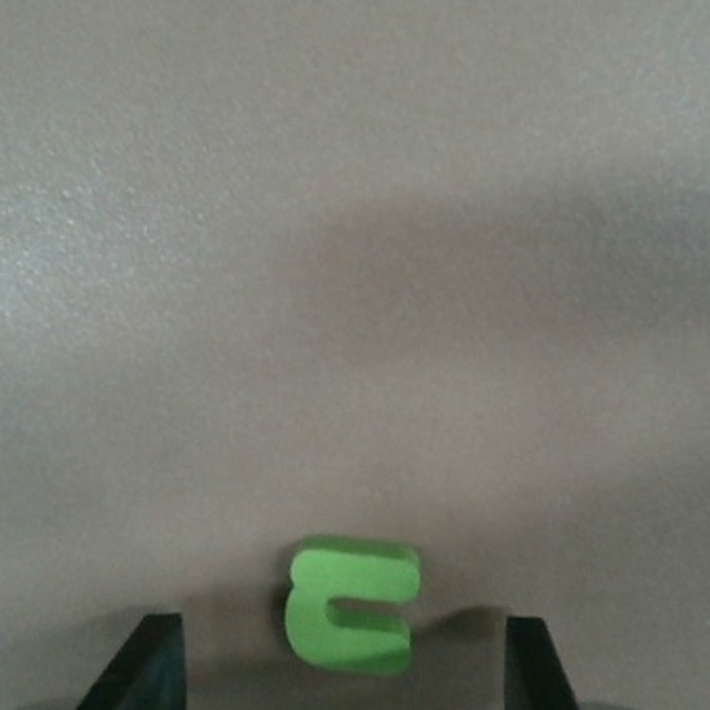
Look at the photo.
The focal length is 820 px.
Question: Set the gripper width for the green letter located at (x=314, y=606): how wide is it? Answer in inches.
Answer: Approximately 0.9 inches

